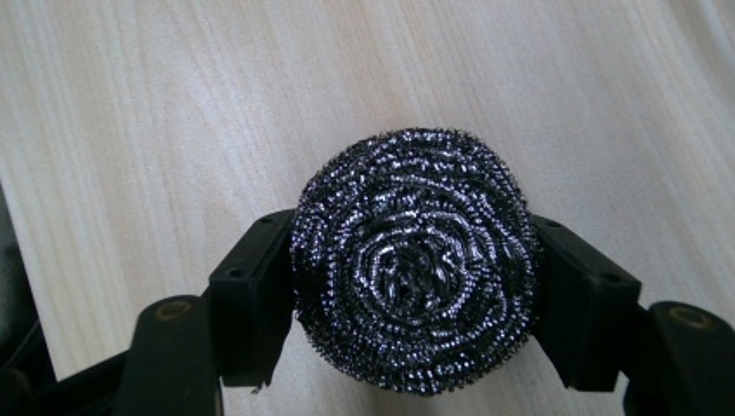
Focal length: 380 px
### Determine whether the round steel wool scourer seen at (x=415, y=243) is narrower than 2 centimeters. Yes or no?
no

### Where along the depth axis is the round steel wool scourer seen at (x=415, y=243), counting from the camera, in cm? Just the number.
6.4

